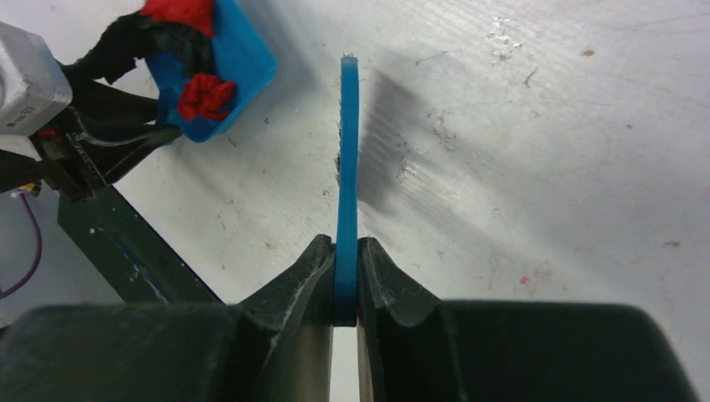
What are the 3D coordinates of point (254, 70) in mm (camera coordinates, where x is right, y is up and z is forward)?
(-66, 88, 246)

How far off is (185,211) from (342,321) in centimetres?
30.9

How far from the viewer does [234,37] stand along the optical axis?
24.9 cm

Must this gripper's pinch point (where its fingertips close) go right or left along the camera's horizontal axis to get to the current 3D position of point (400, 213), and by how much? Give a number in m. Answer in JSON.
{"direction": "right", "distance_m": 0.037}

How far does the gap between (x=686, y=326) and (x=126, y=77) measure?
1.606 ft

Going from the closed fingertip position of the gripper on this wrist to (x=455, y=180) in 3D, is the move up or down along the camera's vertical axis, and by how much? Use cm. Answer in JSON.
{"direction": "up", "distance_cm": 3.1}

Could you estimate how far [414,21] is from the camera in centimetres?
22.3

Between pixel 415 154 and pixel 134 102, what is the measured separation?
237 millimetres

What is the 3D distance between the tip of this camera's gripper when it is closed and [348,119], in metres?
0.056

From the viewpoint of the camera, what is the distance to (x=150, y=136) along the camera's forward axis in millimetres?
298

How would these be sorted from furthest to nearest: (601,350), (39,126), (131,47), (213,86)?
(131,47), (213,86), (39,126), (601,350)

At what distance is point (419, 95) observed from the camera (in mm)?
231

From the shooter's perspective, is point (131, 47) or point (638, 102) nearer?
point (638, 102)

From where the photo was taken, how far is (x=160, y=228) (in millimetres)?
401

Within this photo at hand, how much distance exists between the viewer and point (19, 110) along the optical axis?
18.1 centimetres

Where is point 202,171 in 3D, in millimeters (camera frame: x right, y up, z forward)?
(-144, 28, 347)

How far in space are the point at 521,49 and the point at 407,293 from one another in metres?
0.174

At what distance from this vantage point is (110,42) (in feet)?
0.891

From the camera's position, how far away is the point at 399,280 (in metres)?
0.094

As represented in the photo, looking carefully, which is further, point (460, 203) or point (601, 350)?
point (460, 203)

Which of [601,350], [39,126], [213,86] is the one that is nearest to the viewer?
[601,350]

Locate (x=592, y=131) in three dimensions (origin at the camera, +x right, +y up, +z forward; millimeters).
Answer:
(127, 36, 190)

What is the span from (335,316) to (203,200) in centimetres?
28.1

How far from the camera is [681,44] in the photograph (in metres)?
0.167

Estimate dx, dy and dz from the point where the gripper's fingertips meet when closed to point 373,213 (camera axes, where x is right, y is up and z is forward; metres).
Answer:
(0.018, 0.008, 0.116)

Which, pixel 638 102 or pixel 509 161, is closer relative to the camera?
pixel 638 102

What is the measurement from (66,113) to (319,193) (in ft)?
0.555
